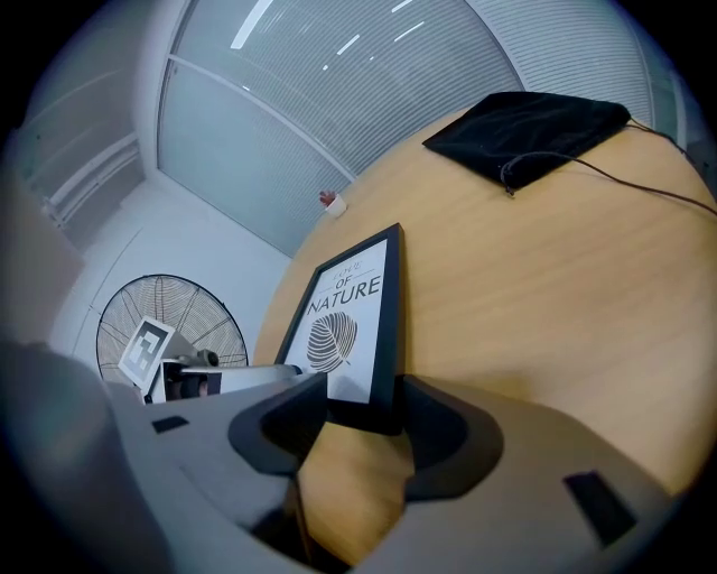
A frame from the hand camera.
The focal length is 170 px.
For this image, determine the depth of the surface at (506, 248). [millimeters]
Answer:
102
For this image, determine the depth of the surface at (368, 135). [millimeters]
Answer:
750
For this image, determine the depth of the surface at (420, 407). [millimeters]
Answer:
71
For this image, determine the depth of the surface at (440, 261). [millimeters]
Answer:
144
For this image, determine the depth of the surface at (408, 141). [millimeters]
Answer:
471
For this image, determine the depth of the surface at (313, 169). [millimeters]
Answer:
962
